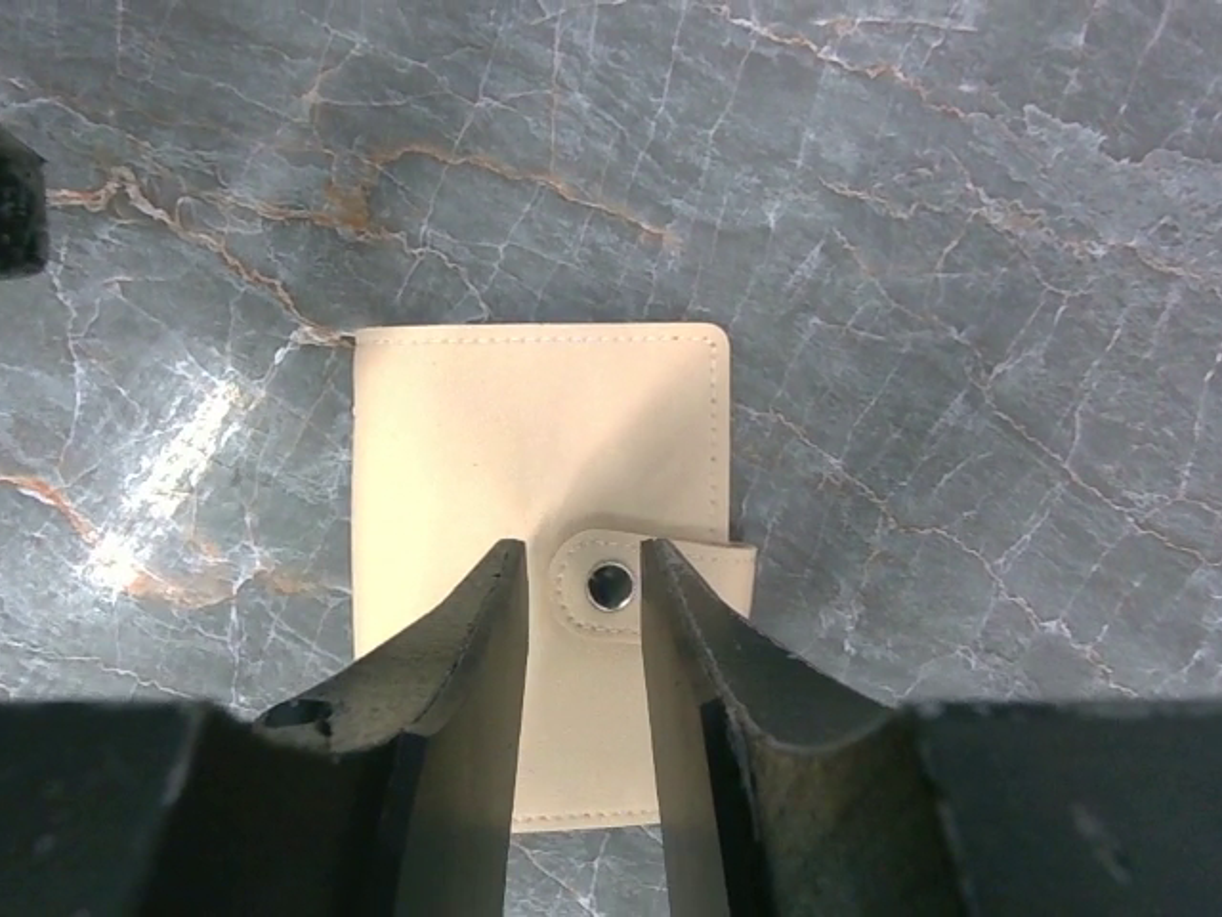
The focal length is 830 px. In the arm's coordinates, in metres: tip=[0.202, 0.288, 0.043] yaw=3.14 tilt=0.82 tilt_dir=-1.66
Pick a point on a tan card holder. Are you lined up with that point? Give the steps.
Tan card holder: at (543, 430)
Spot straight below the gripper: (574, 530)
Offset right in the picture ≈ -0.006 m
Offset up in the picture ≈ 0.022 m
Picture right, in the arm's axes = (cos(yaw), sin(yaw)) = (cos(3.14), sin(3.14)) = (-1.000, 0.002)
Picture up, in the arm's axes = (-sin(yaw), cos(yaw)) = (-0.002, -1.000)
Move = offset right * picture right + offset up * picture up = -0.006 * (-1.000, 0.002) + 0.022 * (-0.002, -1.000) = (0.006, -0.022) m
Goal = tip + move = (0.202, 0.288) + (0.006, -0.022) = (0.208, 0.266) m
Distance to move = sqrt(0.006^2 + (-0.022)^2) = 0.023 m
Lined up (within 0.02 m)? 0.023 >= 0.02, so no
